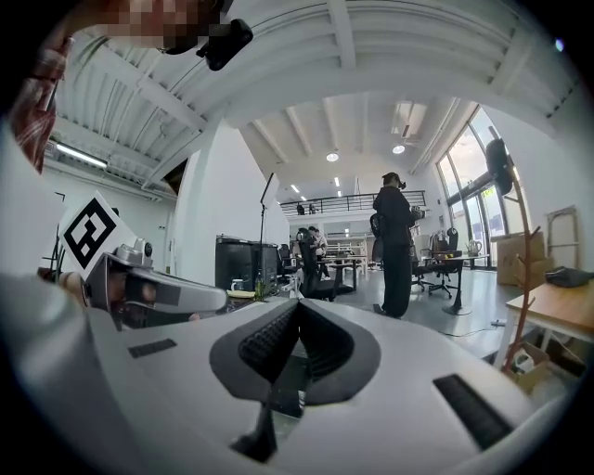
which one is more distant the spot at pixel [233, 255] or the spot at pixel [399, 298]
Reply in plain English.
The spot at pixel [233, 255], it's more distant.

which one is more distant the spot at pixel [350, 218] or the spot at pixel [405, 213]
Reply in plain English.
The spot at pixel [350, 218], it's more distant.

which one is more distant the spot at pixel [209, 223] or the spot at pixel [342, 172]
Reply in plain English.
The spot at pixel [342, 172], it's more distant.

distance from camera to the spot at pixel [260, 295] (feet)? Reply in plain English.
Somewhere near 2.9 feet.

